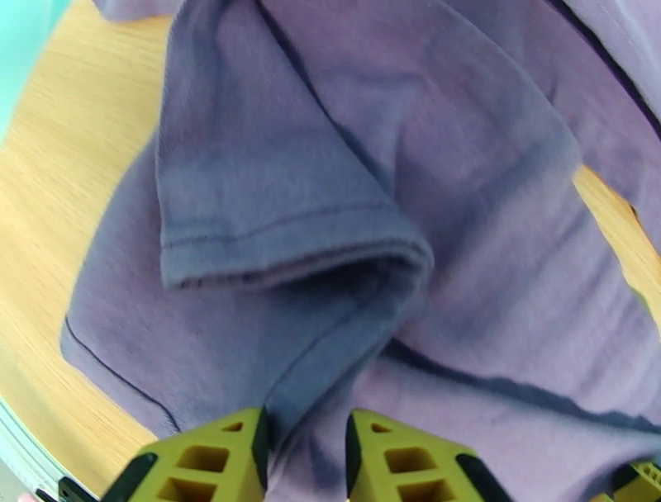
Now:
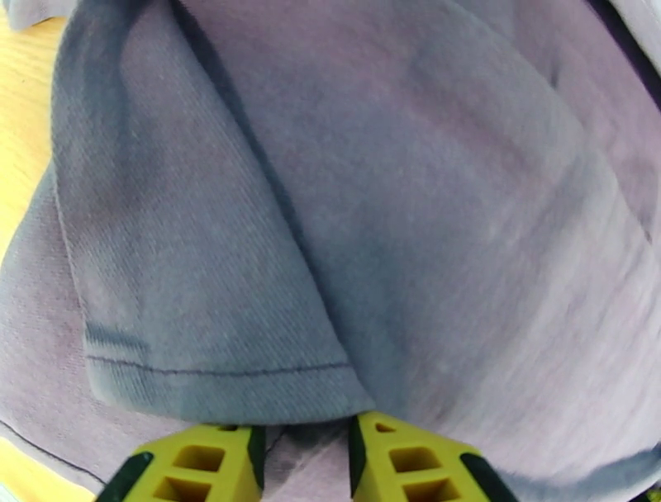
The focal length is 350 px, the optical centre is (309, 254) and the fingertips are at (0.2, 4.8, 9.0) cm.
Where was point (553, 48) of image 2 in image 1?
[553, 66]
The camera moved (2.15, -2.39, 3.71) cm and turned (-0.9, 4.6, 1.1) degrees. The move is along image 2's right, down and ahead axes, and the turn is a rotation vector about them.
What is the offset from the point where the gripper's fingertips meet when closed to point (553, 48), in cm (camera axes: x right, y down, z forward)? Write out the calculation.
In image 1: (553, 66)
Lens distortion: too large to triangulate
Estimated depth ≈ 7.7 cm
Right of the camera ≈ 8.3 cm
Down from the camera ≈ -7.0 cm
Offset = (right, down, depth) - fingertips = (8.3, -7.0, 7.7) - (0.2, 4.8, 9.0) = (8.1, -11.8, -1.3) cm
Would closing now pinch that exact spot? no
